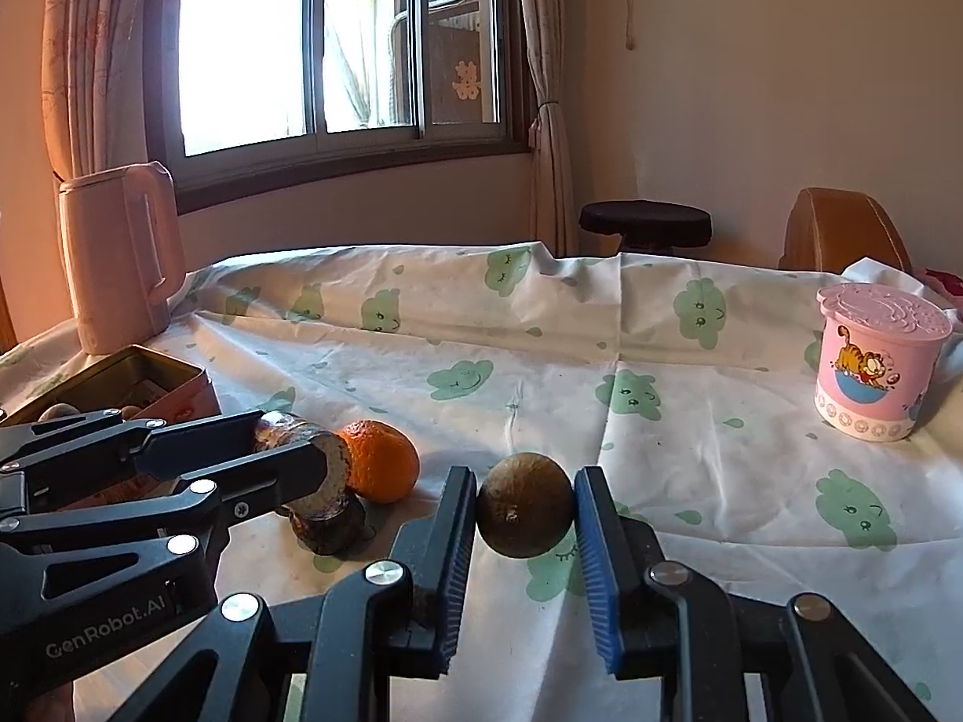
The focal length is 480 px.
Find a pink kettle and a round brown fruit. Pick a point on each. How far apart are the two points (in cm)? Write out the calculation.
Pink kettle: pixel (119, 253), depth ≈ 40.7 cm
Round brown fruit: pixel (525, 504), depth ≈ 11.1 cm
Offset across the image ≈ 49.2 cm
Depth offset = 40.7 - 11.1 = 29.6 cm
Total distance = √(offset across the image² + depth offset²) = √(49.2² + 29.6²) = 57.4 cm
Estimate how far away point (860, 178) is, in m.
1.760
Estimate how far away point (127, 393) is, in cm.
32.6
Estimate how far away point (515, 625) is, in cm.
16.9
